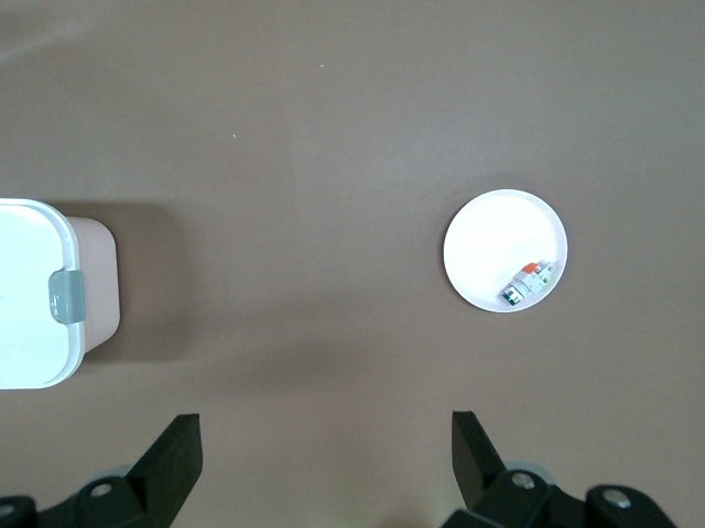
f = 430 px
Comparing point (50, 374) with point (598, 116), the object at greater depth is point (598, 116).
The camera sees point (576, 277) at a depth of 65.6 centimeters.
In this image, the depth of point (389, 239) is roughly 65.6 centimeters.
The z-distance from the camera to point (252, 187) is 65.2 centimeters.
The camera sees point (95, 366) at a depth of 68.5 centimeters.
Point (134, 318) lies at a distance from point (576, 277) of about 69.7 centimeters.
